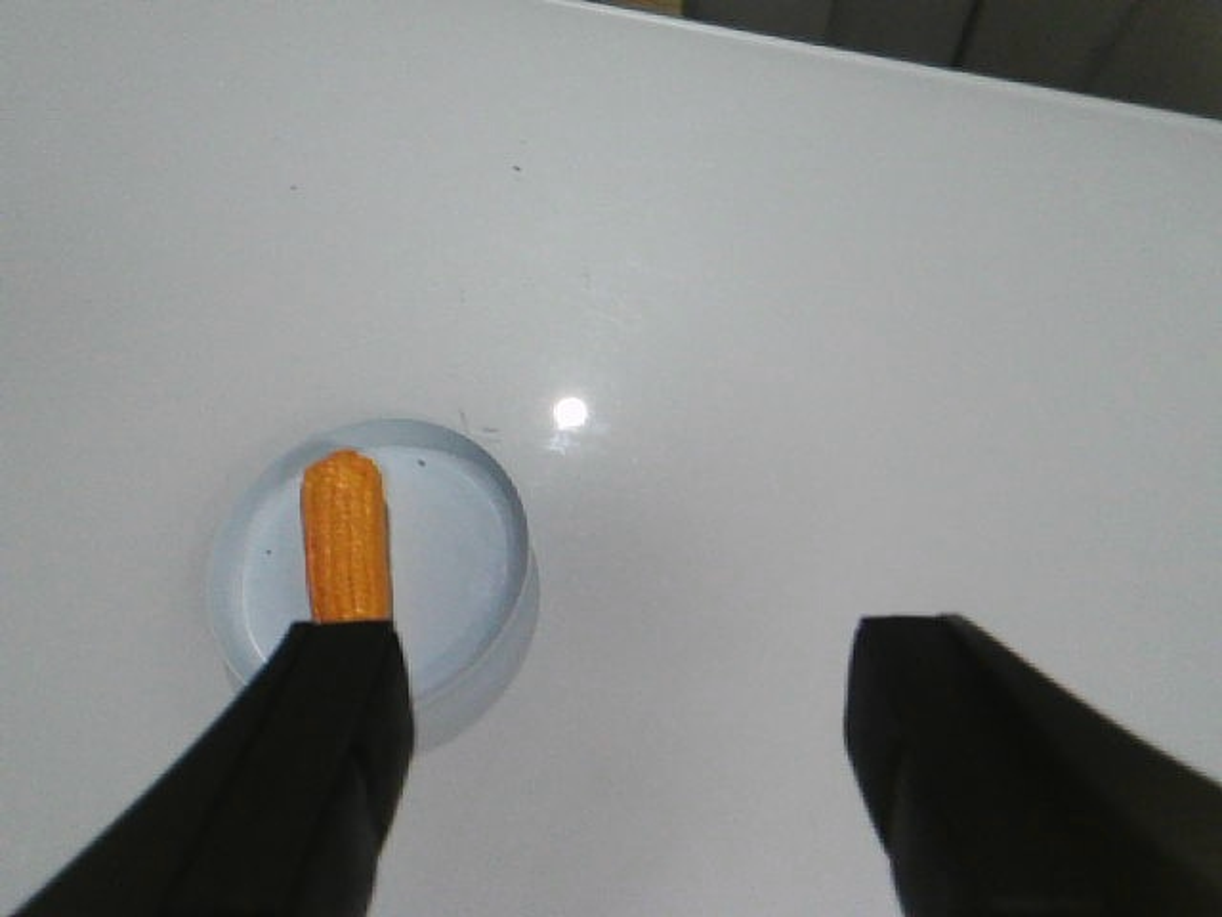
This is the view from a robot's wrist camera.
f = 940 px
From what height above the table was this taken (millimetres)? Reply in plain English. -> It's 524 millimeters up.
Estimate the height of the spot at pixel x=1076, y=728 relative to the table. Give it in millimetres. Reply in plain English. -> It's 434 millimeters up.
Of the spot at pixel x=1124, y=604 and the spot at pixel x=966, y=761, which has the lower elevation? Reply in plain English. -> It's the spot at pixel x=1124, y=604.
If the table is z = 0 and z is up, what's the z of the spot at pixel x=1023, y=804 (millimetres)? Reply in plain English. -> Its height is 437 millimeters.
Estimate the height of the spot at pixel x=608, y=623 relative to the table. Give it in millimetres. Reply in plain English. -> It's 0 millimeters up.
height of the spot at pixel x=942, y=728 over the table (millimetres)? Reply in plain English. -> Its height is 428 millimeters.
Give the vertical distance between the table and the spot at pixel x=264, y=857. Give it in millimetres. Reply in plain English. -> It's 443 millimeters up.
